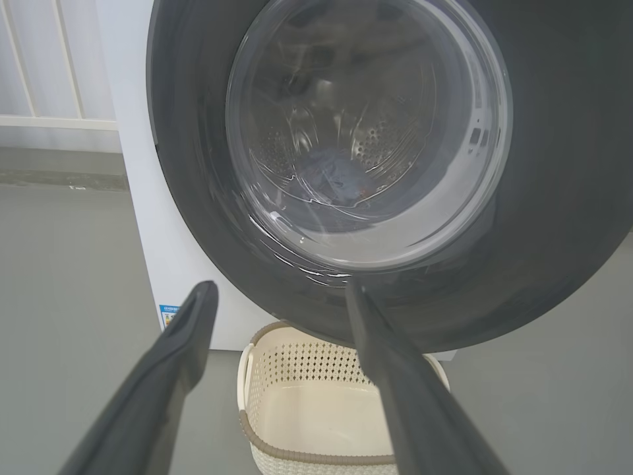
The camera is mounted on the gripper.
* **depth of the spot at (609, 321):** 821 millimetres
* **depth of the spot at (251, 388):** 467 millimetres
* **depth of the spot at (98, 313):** 665 millimetres
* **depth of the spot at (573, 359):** 702 millimetres
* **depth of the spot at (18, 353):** 553 millimetres
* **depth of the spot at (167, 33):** 310 millimetres
